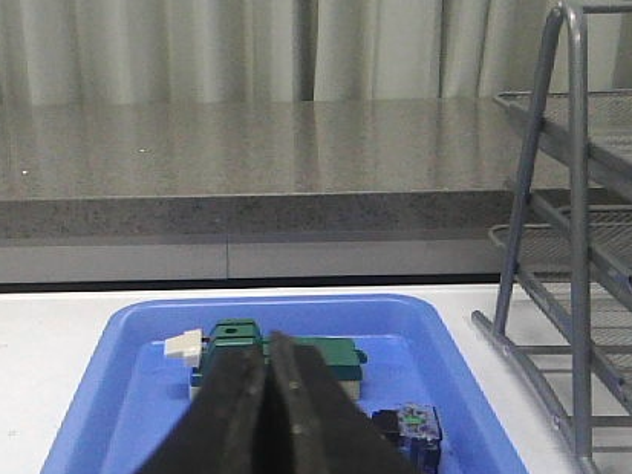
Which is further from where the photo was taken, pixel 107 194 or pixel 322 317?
pixel 107 194

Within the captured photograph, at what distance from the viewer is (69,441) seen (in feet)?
1.43

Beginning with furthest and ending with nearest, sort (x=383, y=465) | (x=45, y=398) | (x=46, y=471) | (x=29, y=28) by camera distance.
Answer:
(x=29, y=28) → (x=45, y=398) → (x=46, y=471) → (x=383, y=465)

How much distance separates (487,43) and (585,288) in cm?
86.2

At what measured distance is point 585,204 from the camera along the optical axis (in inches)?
17.03

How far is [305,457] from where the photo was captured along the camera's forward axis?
0.08m

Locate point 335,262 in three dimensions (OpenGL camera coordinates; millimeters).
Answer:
(19, -25, -737)

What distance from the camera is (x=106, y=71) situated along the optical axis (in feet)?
3.91

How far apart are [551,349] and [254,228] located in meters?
0.29

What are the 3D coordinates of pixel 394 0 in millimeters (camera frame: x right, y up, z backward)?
(121, 369, -1177)

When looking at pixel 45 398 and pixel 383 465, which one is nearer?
pixel 383 465

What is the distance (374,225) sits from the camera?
0.72 meters

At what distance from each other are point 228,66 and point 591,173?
855mm

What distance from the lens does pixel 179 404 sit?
1.716 feet

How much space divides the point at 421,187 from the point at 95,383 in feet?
1.20

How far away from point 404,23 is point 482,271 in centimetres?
58.1

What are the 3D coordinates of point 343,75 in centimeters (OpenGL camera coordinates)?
(4.5, 26.5, -123.4)

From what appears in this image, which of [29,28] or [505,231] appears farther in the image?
[29,28]

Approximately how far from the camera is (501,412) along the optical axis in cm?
52.8

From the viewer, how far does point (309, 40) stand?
1223 millimetres

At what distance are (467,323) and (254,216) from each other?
21.6 cm

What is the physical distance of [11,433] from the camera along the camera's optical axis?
1.622 ft

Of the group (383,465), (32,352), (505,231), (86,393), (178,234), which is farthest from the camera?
(178,234)
